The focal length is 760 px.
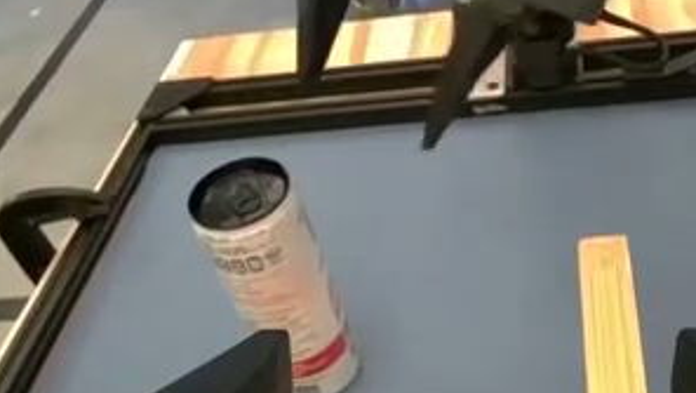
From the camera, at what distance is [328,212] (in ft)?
2.025

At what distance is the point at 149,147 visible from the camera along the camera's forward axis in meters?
0.746

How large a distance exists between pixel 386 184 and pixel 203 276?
0.163m

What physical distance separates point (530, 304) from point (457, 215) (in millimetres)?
108

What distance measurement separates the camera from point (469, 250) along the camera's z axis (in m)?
0.550

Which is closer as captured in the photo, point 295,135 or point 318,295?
point 318,295

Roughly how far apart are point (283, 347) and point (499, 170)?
1.717 ft

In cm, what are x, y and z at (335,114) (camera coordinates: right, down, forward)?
(-1.0, -7.4, 70.4)

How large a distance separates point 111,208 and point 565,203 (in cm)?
38.0

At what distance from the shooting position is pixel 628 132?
60.6 centimetres

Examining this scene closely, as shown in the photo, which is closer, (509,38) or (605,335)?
(605,335)

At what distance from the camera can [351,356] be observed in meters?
0.476

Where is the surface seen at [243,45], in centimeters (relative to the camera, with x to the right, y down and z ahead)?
(-11.3, -16.5, 86.1)

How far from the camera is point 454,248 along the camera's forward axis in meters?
0.555

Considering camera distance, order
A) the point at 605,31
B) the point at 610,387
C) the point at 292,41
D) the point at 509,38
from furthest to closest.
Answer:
the point at 292,41 > the point at 605,31 > the point at 509,38 > the point at 610,387

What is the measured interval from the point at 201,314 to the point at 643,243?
1.050 feet

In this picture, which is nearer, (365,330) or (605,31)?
(365,330)

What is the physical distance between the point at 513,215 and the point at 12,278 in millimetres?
1755

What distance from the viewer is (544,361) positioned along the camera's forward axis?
0.461 meters

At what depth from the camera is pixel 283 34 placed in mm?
858

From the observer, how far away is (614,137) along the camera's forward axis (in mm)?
605

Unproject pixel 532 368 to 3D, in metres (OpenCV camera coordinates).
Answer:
(0.115, 0.107, 0.460)

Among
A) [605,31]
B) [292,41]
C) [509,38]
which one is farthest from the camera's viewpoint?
[292,41]
